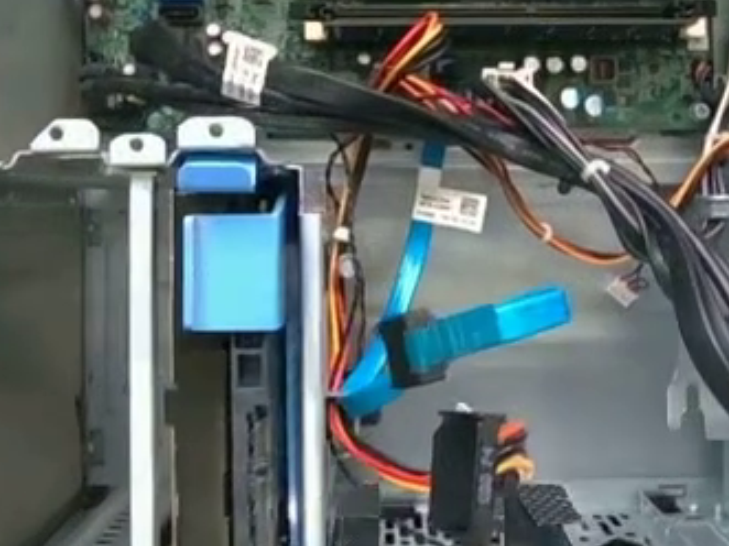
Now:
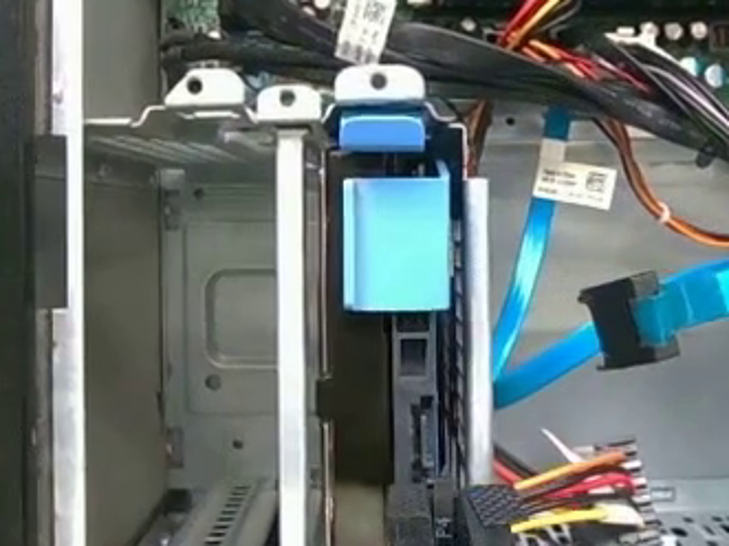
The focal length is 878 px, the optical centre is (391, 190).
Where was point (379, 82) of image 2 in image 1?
[217, 131]
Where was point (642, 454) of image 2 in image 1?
[533, 455]
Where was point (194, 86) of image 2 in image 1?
[56, 134]
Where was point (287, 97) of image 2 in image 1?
[136, 144]
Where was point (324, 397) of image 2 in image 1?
[171, 406]
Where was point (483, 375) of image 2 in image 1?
[314, 388]
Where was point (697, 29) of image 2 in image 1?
[577, 63]
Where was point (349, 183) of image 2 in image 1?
[189, 219]
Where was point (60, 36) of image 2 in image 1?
out of view
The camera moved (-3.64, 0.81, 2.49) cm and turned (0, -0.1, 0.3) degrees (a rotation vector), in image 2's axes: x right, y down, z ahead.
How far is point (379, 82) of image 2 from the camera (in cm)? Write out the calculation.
Match in image 1: (217, 131)
Lens distortion: small
Corrected for the turn = (217, 131) rotated by (0, 0.1, -0.3) degrees = (218, 132)
Shift in x = 218 - 379 = -161 px
Pixels from centre = 218 - 391 = -173 px
Depth = (focal length * move right - pixels from centre * move ahead) / shift = (878 * (-3.64) - (-173) * 2.49) / (-161) = (-3195.92 - (-430.77)) / (-161) = -2765.15 / (-161) = 17.2 cm
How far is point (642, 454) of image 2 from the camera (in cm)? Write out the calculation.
Match in image 1: (533, 455)
Lens distortion: small
Corrected for the turn = (533, 455) rotated by (0, 0.1, -0.3) degrees = (536, 454)
Shift in x = 536 - 642 = -106 px
Pixels from centre = 536 - 391 = 145 px
Depth = (focal length * move right - pixels from centre * move ahead) / shift = (878 * (-3.64) - 145 * 2.49) / (-106) = (-3195.92 - 361.05) / (-106) = -3556.97 / (-106) = 33.6 cm
